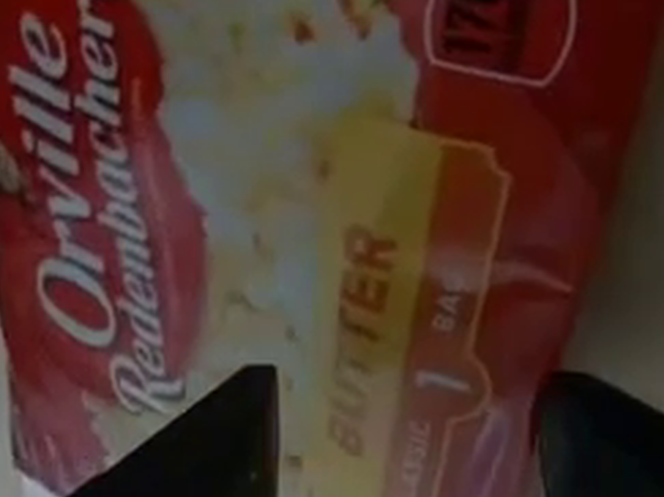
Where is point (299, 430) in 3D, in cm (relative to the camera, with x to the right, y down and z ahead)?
(-0.5, 2.7, 13.3)

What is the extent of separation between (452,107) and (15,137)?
3.03 inches

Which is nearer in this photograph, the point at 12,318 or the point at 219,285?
the point at 219,285

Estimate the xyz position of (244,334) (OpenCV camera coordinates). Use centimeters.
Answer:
(-1.3, 1.3, 13.2)

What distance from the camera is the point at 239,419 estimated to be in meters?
0.087

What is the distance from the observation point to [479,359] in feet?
0.370

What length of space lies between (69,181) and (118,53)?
0.025 m

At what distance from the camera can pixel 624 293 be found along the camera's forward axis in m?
0.115

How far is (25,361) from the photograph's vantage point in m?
0.164

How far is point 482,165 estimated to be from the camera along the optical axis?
10.1 centimetres

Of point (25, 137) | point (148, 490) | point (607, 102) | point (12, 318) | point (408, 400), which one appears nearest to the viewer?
point (148, 490)

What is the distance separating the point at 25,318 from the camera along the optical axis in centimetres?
15.9

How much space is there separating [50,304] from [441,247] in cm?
7.8

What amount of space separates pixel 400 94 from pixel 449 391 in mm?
40

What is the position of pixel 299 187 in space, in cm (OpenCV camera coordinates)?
(-0.4, -0.8, 11.5)

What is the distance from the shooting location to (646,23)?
3.53 inches

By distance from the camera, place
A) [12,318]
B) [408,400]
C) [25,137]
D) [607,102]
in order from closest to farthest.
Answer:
[607,102] → [408,400] → [25,137] → [12,318]

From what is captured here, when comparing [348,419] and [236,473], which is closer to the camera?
[236,473]

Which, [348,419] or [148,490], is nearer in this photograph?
[148,490]

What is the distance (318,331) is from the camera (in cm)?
12.3

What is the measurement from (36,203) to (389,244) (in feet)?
0.217

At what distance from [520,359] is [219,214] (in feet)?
0.150

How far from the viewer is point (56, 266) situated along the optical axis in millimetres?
149
